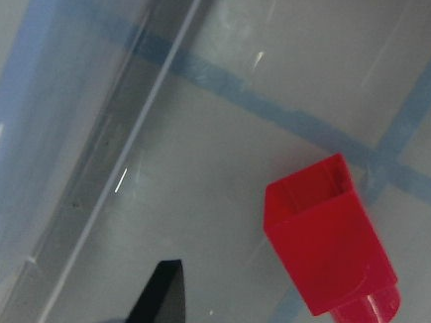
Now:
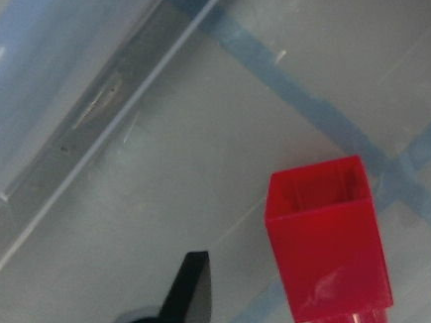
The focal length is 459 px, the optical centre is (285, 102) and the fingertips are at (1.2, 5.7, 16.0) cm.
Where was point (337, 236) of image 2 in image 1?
[331, 229]
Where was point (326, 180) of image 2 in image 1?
[314, 182]
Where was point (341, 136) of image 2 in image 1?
[321, 138]
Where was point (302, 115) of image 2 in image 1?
[282, 127]
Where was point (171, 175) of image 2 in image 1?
[177, 208]
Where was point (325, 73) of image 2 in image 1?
[292, 86]
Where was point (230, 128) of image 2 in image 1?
[219, 153]
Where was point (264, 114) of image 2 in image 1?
[247, 134]
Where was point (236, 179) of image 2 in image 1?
[236, 198]
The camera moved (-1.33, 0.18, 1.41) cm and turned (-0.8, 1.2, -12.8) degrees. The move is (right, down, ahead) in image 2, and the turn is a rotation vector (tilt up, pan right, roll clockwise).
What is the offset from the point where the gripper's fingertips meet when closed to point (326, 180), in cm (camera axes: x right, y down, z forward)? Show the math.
In image 1: (314, 182)
Lens distortion: small
With the camera's turn undone = (314, 182) rotated by (0.8, -1.2, 12.8) degrees = (287, 179)
Disparity in x = 287 - 326 = -39 px
Pixels from centre = 287 - 285 = 2 px
Depth = (focal length * move right - pixels from centre * move ahead) / disparity = (459 * (-1.33) - 2 * 1.41) / (-39) = (-610.47 - 2.82) / (-39) = -613.29 / (-39) = 15.7 cm
Right of the camera = (x - centre x) * depth / focal length = (326 - 285) * 15.7 / 459 = 1.4 cm
Down from the camera = (y - centre y) * depth / focal length = (180 - 102) * 15.7 / 459 = 2.7 cm
Offset = (right, down, depth) - fingertips = (1.4, 2.7, 15.7) - (1.2, 5.7, 16.0) = (0.2, -3.0, -0.3) cm
Between the fingers? no
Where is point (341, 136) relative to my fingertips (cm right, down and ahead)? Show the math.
In image 1: (321, 138)
Lens distortion: small
With the camera's turn undone = (321, 138) rotated by (0.8, -1.2, 12.8) degrees = (303, 138)
Disparity in x = 303 - 341 = -38 px
Pixels from centre = 303 - 285 = 18 px
Depth = (focal length * move right - pixels from centre * move ahead) / disparity = (459 * (-1.33) - 18 * 1.41) / (-38) = (-610.47 - 25.38) / (-38) = -635.85 / (-38) = 16.7 cm
Right of the camera = (x - centre x) * depth / focal length = (341 - 285) * 16.7 / 459 = 2.0 cm
Down from the camera = (y - centre y) * depth / focal length = (136 - 102) * 16.7 / 459 = 1.2 cm
Offset = (right, down, depth) - fingertips = (2.0, 1.2, 16.7) - (1.2, 5.7, 16.0) = (0.8, -4.5, 0.7) cm
Between the fingers? no
